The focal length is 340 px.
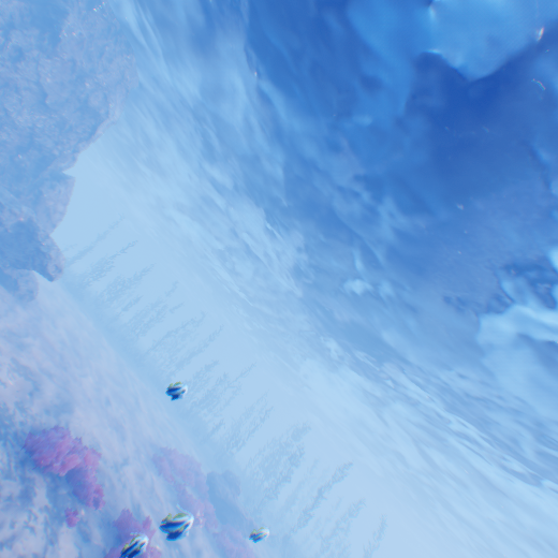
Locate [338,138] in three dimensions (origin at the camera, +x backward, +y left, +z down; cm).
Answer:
(-1168, -201, -485)

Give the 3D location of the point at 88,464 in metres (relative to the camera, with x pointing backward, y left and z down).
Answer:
(-9.72, 5.43, 5.21)

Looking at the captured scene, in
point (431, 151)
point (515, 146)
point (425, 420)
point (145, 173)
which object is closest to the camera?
point (515, 146)

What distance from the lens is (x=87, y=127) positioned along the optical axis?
17495 mm

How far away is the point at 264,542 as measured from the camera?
959 inches

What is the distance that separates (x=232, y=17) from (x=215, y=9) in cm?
91

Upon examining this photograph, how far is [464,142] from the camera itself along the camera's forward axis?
28.8 ft

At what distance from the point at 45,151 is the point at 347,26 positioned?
52.9 feet

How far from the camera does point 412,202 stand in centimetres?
1138

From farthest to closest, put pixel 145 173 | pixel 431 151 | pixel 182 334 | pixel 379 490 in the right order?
pixel 379 490 → pixel 182 334 → pixel 145 173 → pixel 431 151

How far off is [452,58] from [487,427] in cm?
1752

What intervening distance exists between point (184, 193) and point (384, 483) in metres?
50.2

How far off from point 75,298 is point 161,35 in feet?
77.1

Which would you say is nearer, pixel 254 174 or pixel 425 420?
pixel 254 174

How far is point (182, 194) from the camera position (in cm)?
2965

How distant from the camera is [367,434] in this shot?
39.7 m

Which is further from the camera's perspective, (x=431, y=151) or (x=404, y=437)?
(x=404, y=437)

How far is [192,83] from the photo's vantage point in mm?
15810

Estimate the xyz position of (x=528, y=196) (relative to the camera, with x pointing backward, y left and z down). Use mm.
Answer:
(-8670, -5996, -2027)

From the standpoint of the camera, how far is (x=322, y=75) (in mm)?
10283

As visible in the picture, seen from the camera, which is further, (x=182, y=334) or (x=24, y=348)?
(x=182, y=334)

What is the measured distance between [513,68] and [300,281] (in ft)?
56.3

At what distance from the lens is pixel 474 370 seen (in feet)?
51.5
